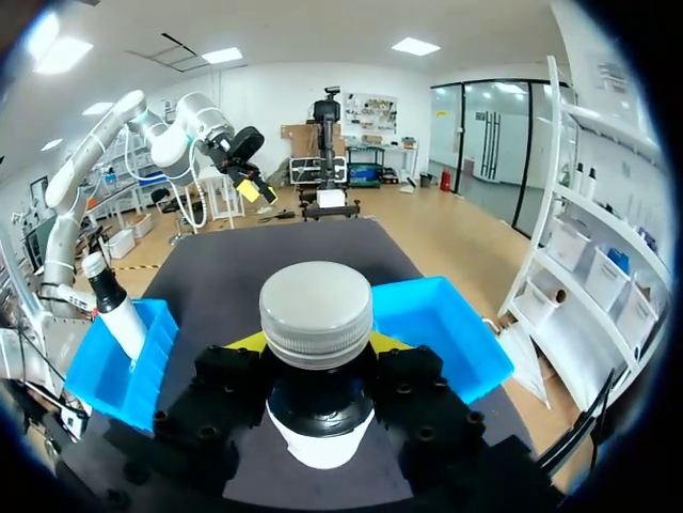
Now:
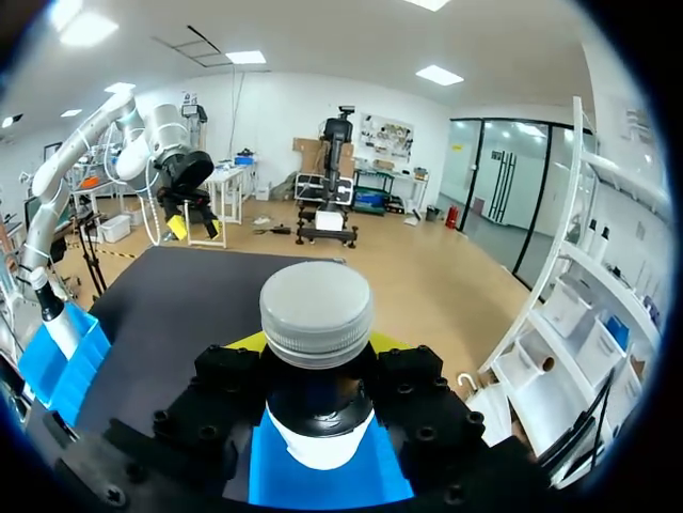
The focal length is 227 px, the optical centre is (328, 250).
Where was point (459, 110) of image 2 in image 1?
[439, 77]
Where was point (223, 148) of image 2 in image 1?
hidden
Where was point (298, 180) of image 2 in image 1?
[292, 165]
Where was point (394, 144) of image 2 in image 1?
[379, 118]
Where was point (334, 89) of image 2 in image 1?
[313, 73]
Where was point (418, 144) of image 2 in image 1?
[403, 115]
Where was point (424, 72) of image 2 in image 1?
[399, 45]
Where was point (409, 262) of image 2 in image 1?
[413, 227]
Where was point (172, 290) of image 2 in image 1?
[225, 264]
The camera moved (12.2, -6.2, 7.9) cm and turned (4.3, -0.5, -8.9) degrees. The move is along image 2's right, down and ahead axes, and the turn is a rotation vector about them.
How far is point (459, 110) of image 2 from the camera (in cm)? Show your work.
In image 1: (439, 77)
Lens distortion: too large to triangulate
Depth by eye ≈ 352.1 cm
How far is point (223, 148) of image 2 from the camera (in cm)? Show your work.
In image 1: hidden, so can't triangulate
Depth by eye ≈ 366.2 cm
